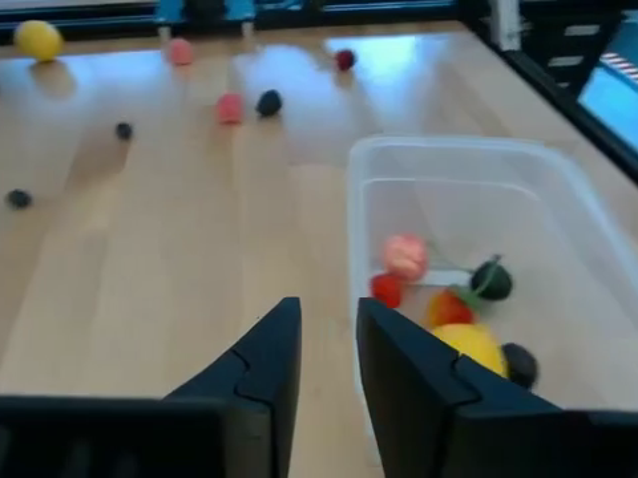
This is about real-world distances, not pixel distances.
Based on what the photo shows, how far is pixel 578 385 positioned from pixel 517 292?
6.6cm

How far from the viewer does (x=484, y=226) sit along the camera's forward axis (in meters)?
0.32

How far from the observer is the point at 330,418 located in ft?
0.76

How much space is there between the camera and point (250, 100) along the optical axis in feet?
1.51

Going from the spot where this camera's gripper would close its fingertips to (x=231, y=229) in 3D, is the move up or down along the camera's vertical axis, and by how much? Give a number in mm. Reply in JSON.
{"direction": "up", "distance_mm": 28}

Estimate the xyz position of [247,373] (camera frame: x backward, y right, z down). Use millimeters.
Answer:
(-66, -11, 21)

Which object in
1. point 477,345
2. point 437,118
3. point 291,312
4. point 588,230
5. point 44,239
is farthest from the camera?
point 437,118

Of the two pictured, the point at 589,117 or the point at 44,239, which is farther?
the point at 589,117

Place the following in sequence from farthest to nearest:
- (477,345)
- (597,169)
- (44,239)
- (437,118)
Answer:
(437,118)
(597,169)
(44,239)
(477,345)

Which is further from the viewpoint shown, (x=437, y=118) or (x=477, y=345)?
(x=437, y=118)

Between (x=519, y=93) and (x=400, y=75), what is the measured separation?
0.13 metres

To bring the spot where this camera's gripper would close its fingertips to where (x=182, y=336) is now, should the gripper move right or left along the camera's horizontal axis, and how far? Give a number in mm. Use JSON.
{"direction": "left", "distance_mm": 86}

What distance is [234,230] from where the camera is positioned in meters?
0.33

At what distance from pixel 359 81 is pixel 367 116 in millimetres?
72

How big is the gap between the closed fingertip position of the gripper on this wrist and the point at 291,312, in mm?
18

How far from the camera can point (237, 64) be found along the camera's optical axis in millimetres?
522

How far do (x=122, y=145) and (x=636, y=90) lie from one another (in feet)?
6.48

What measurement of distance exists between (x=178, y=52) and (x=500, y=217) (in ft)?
1.34

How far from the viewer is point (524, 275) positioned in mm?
307

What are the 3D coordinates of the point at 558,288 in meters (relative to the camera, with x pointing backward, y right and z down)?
(-0.301, 0.160, 0.034)

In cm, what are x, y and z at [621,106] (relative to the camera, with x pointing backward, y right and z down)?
(-163.4, 108.3, -47.6)

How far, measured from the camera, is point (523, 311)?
0.29m

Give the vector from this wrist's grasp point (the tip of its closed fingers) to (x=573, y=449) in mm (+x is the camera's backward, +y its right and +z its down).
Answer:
(73, 20, -2)

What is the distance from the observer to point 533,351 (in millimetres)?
267

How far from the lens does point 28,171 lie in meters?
0.36

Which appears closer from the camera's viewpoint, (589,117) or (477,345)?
(477,345)

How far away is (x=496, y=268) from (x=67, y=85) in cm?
48.5
